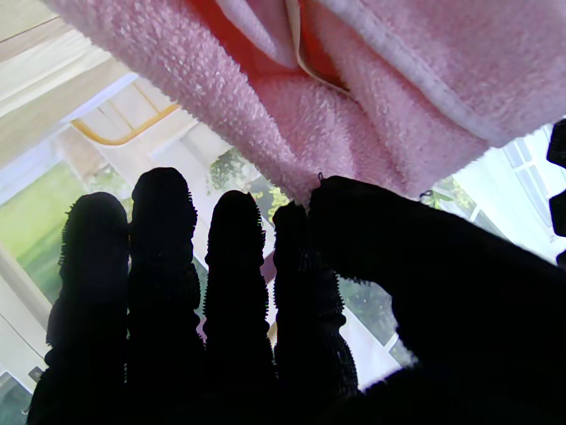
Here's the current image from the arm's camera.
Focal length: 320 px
What's the camera depth reading for the spot at [556, 156]? (in centimeters) Digits only.
14.2
Looking at this photo, what's the depth of the spot at [362, 83]? (in centimeters) Digits only.
10.7
Find the real distance, not the image one, between the spot at [68, 186] and the spot at [362, 83]. (in centimeters) Digits only.
49.2
Is the spot at [402, 114] farther from the camera than the spot at [57, 128], or is it the other way around?
spot at [57, 128]
camera distance: the spot at [68, 186] less than the spot at [448, 142]? True or false?
false
